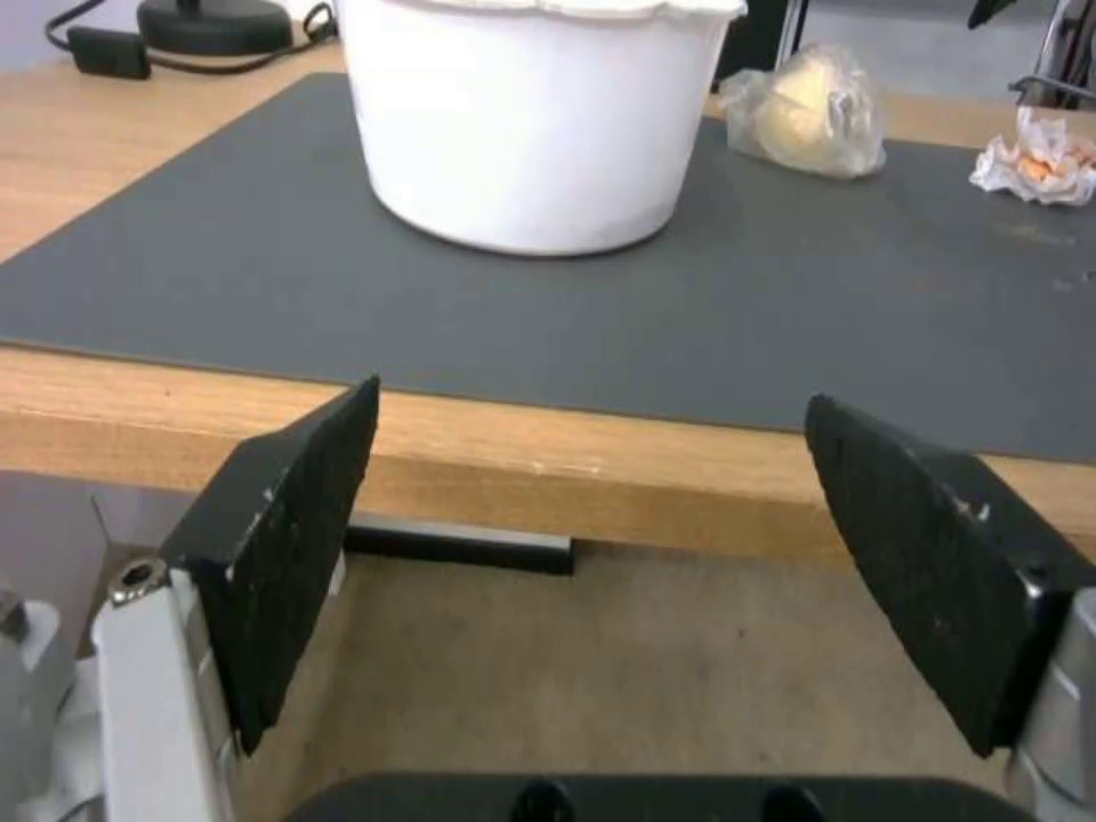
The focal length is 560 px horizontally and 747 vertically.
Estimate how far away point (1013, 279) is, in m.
0.317
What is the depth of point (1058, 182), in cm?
41.3
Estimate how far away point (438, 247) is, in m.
0.276
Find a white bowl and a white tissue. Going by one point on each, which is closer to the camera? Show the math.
White bowl: at (526, 127), depth ~ 23.7 cm
White tissue: at (1045, 152), depth ~ 42.6 cm
Compare the depths: 23.7 < 42.6
Closer to the camera: white bowl
